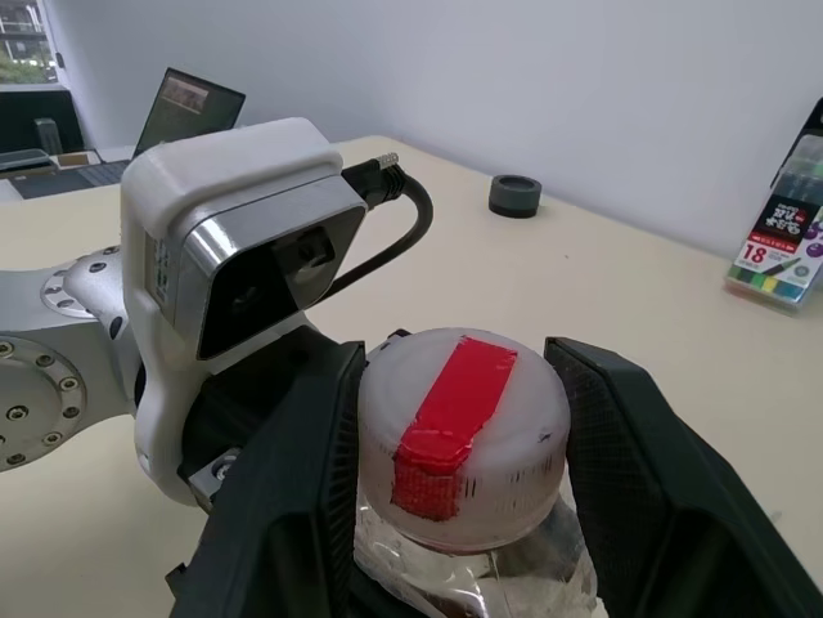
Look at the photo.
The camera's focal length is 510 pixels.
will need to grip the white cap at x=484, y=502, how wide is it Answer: Roughly 3 centimetres
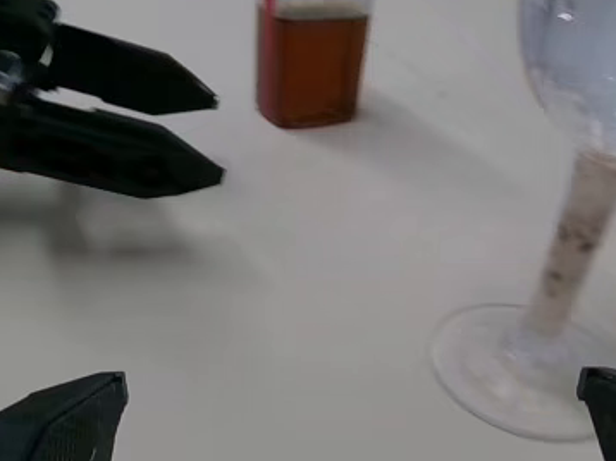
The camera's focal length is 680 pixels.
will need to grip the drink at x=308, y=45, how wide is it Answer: Roughly 6 centimetres
